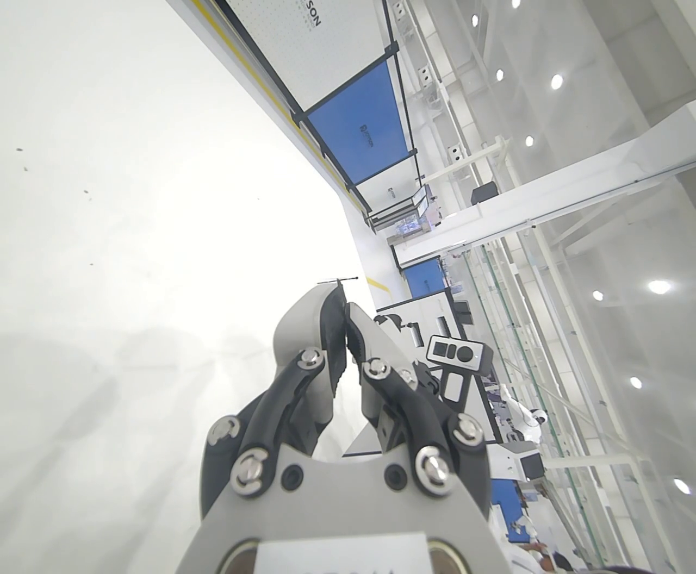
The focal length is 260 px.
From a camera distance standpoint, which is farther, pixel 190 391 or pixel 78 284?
pixel 190 391

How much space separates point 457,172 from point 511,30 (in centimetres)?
200.6

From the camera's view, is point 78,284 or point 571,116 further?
point 571,116

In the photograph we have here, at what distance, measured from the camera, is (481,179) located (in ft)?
15.587

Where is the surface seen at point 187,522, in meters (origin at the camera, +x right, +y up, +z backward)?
(-0.098, -0.135, -0.149)

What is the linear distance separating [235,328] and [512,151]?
5762 mm

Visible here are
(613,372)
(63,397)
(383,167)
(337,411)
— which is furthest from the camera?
(613,372)

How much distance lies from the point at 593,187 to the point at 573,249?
1.666 meters

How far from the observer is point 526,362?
4.593 metres

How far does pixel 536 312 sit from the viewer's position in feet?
15.025

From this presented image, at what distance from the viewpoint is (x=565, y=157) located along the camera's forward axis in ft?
11.011

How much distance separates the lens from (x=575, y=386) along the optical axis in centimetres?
429.6

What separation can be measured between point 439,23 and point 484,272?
4954 mm

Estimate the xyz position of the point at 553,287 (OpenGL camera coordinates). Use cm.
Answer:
(366.7, 28.2, -427.0)

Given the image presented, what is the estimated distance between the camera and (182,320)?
7.46 inches

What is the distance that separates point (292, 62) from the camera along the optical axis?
176.3 cm

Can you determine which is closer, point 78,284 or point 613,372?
point 78,284

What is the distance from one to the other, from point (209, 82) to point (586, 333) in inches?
222.15

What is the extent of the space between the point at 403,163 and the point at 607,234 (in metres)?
2.984

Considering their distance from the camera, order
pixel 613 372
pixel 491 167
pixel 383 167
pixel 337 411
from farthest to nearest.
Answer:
pixel 491 167
pixel 613 372
pixel 383 167
pixel 337 411

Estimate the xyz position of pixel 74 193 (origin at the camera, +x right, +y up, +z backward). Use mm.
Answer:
(-169, 69, -150)

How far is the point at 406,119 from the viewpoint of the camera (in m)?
2.544

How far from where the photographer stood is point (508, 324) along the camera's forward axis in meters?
4.742
